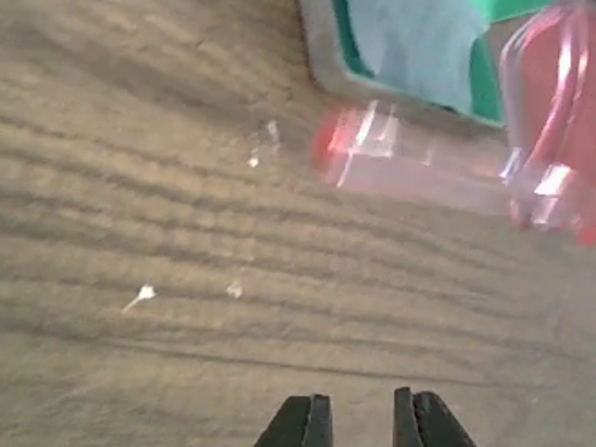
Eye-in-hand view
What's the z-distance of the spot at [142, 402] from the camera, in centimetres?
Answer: roughly 19.1 cm
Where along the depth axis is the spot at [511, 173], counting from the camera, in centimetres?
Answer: roughly 20.2 cm
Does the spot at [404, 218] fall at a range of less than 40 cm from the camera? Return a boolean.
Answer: true
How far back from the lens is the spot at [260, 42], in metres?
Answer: roughly 0.269 m
